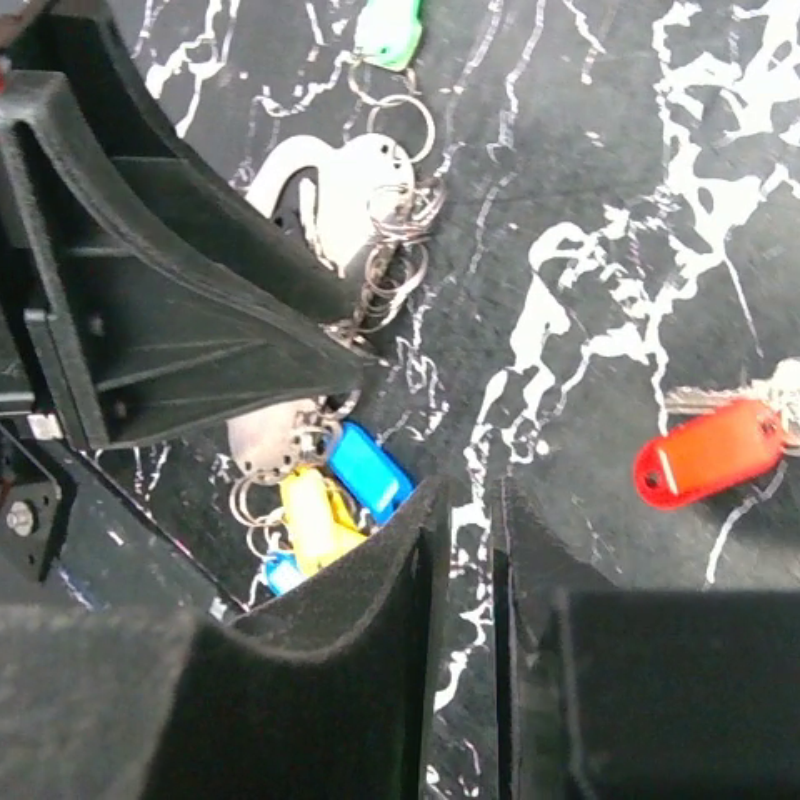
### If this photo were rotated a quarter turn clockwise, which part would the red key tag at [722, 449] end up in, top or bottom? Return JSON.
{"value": "bottom"}

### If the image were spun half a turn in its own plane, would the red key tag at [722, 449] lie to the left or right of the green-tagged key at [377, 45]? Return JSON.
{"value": "left"}

